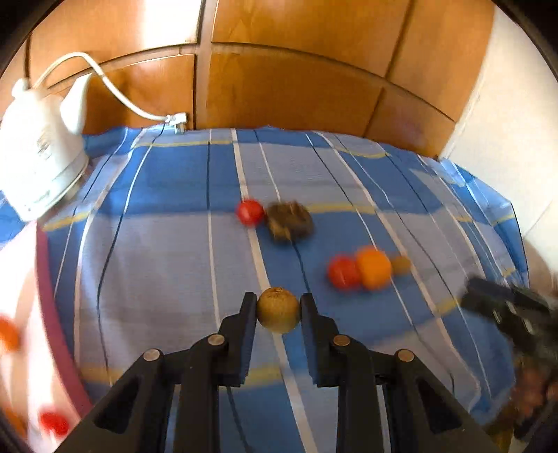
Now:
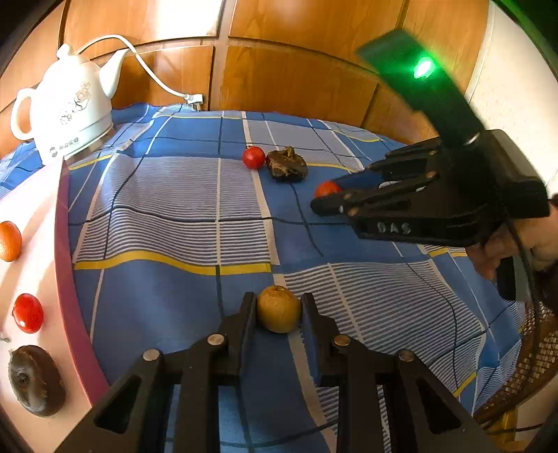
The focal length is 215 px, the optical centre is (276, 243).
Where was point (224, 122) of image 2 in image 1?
[211, 151]
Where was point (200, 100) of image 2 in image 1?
[183, 120]
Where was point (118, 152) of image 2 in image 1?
[92, 213]
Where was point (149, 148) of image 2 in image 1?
[127, 204]
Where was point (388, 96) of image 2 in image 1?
[393, 100]
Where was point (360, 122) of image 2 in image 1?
[363, 129]
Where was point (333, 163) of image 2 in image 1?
[341, 203]
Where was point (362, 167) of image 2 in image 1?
[372, 204]
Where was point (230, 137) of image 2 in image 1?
[220, 176]
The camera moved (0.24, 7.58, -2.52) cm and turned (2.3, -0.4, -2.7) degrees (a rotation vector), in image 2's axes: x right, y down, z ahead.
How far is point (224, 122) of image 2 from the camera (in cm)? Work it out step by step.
Same point in image 1: (211, 151)
Lens distortion: too large to triangulate
Depth ≈ 31.4 cm
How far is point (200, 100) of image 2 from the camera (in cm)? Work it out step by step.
Same point in image 1: (183, 120)
Lens distortion: too large to triangulate
Depth ≈ 33.4 cm
